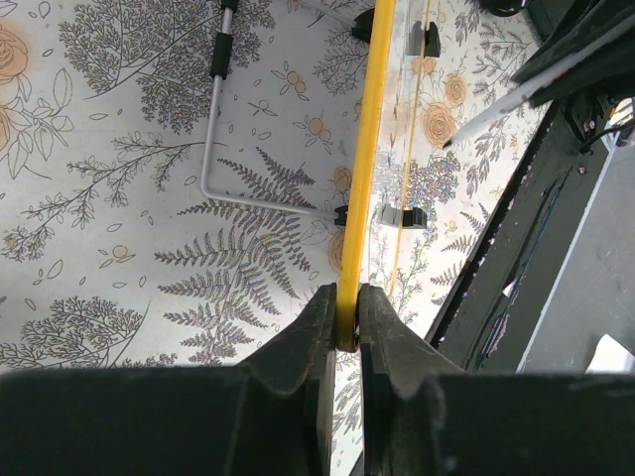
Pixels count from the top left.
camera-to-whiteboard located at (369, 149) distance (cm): 12.5
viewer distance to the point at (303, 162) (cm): 31.4
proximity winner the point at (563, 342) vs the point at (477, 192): point at (477, 192)
